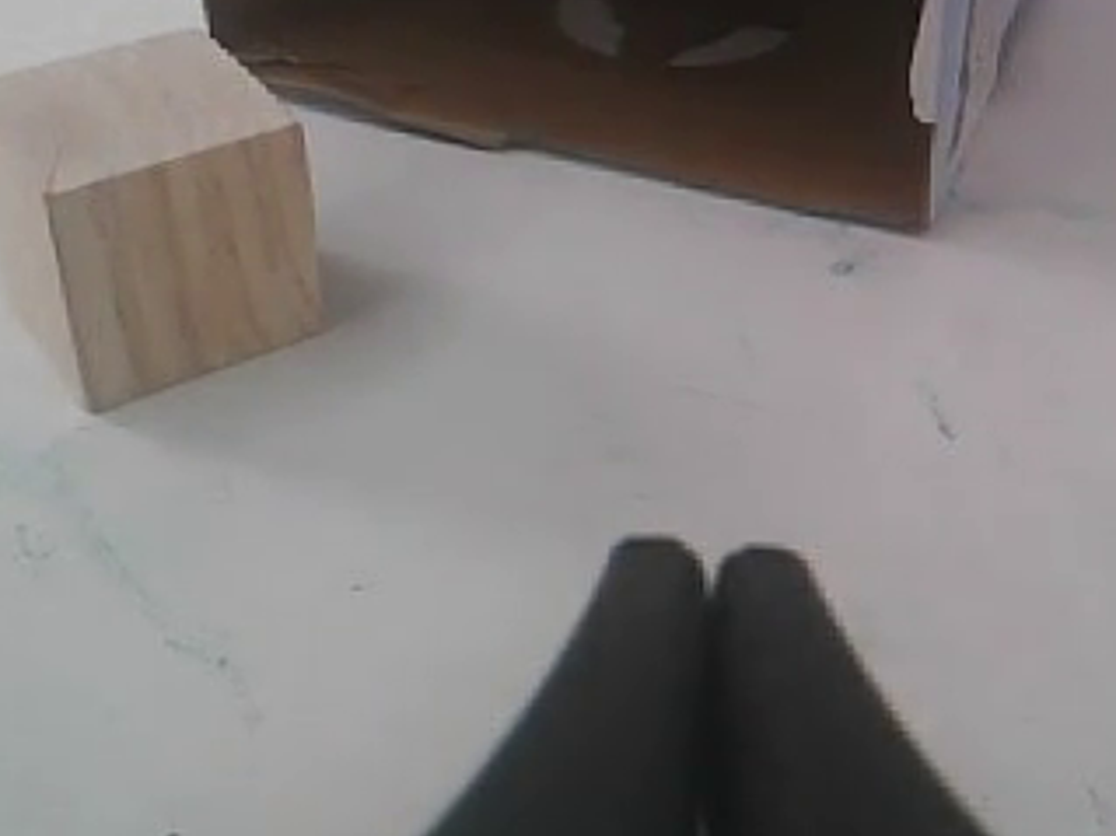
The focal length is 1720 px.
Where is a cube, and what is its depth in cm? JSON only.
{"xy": [141, 169], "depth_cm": 38.2}
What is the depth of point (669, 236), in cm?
47.9
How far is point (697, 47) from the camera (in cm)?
57.1
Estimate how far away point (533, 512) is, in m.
0.38
